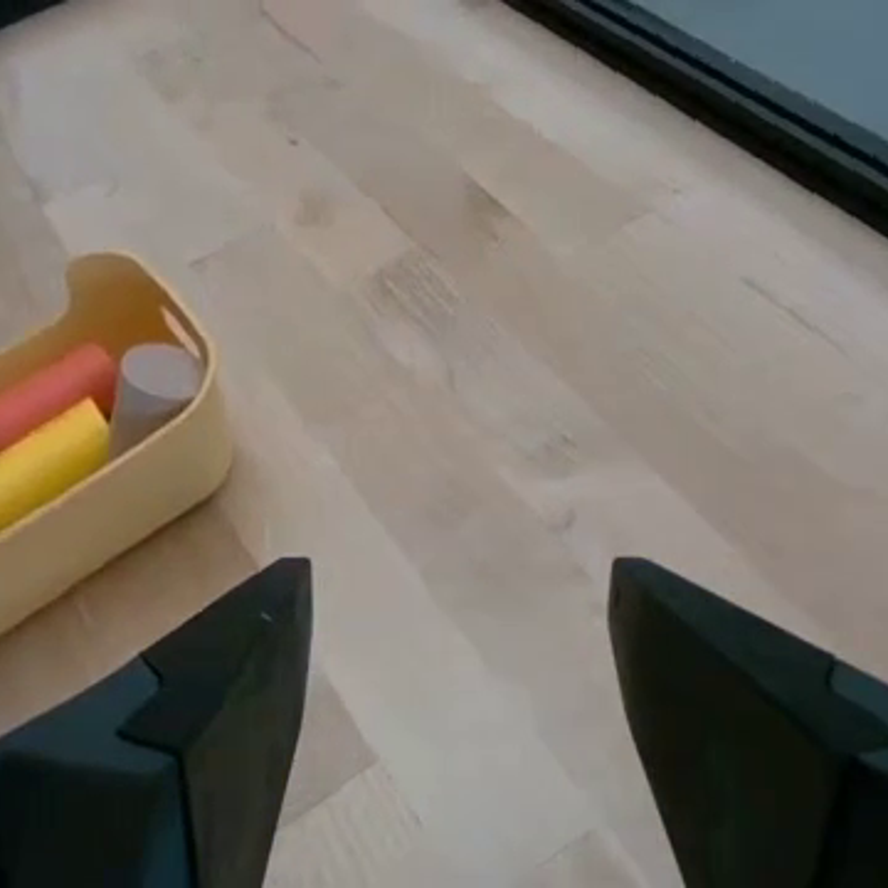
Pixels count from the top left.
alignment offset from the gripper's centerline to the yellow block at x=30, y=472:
5.6 in to the left, 2.2 in down
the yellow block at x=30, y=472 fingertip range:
9.2 in
